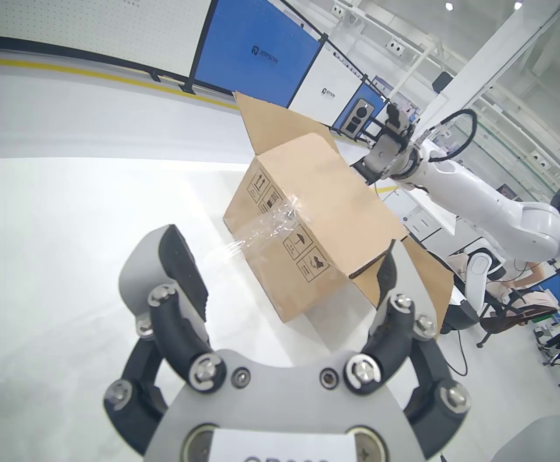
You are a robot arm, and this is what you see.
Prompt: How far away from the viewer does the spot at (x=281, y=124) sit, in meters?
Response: The camera is 0.403 m from the spot at (x=281, y=124).

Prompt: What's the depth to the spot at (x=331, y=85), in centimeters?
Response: 318.6 cm.

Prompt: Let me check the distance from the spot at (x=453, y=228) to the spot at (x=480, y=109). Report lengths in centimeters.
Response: Roughly 585.3 cm.

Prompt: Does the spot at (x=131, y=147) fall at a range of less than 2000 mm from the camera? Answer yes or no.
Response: Yes

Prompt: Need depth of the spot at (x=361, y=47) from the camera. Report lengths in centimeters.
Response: The spot at (x=361, y=47) sits about 502.6 cm away.

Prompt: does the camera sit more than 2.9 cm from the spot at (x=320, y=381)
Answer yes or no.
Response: Yes

